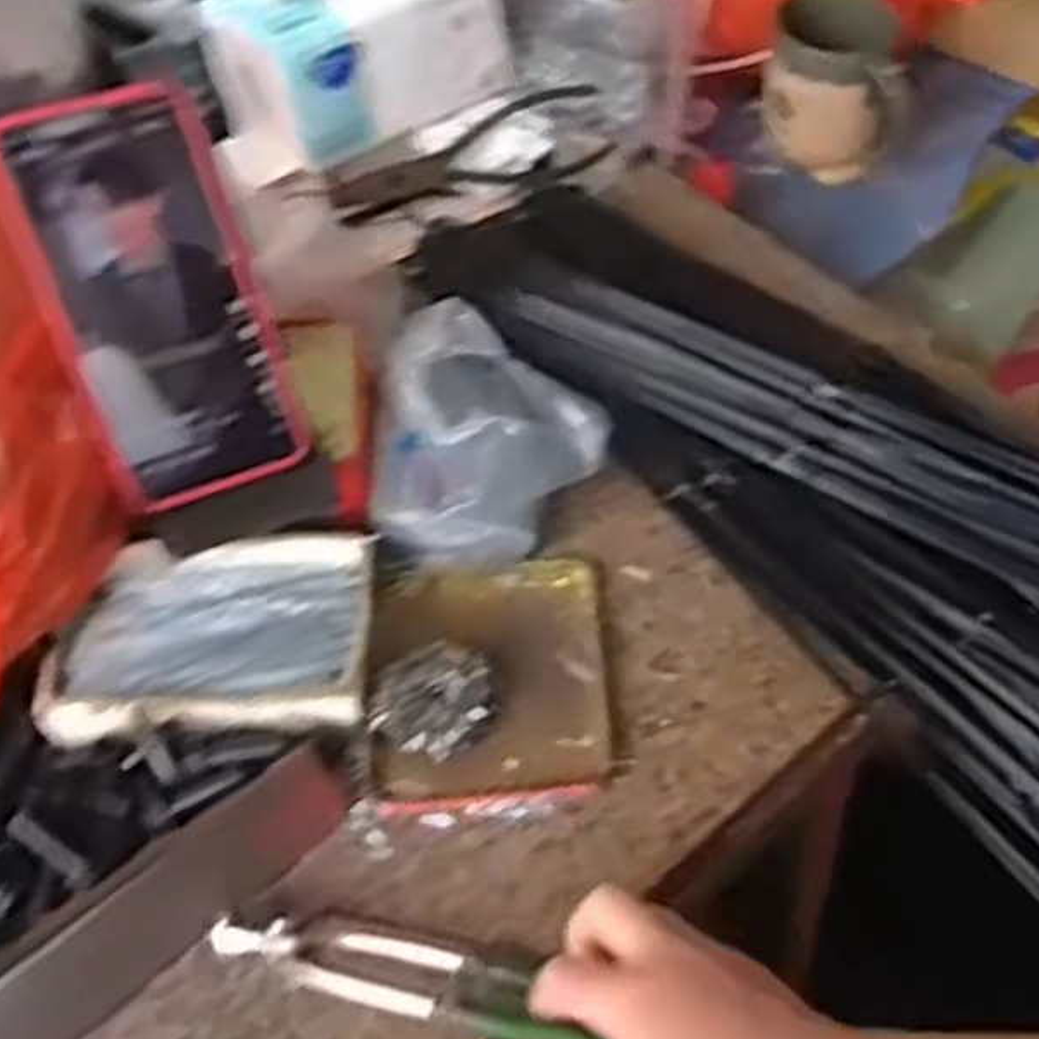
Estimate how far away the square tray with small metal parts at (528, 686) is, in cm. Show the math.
Endpoints: (369, 683), (614, 683)
True size: about 10.7 cm
Size in pixels = 614 - 369 = 245 px
Focal length: about 1340 px
Distance = focal length * true size / size in pixels = 1340 * 10.7 / 245 = 58.5 cm
